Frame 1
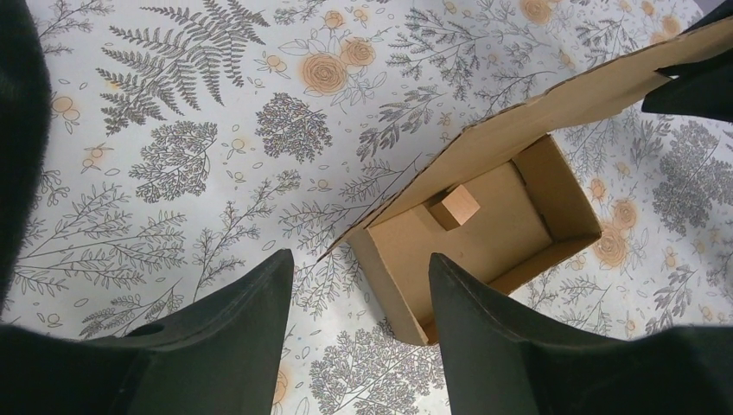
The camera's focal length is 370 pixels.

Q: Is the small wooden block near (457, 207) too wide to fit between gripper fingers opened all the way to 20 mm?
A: Yes.
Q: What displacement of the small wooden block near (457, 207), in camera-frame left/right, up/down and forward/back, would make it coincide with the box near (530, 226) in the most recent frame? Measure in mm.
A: Right by 78 mm / down by 17 mm / forward by 41 mm.
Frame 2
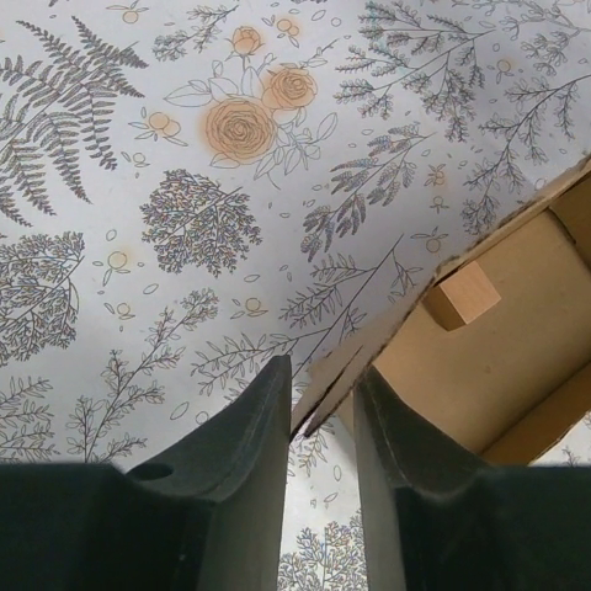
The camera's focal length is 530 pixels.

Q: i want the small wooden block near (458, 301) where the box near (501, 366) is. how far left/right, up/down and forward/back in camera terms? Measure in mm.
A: Right by 31 mm / down by 36 mm / forward by 28 mm.
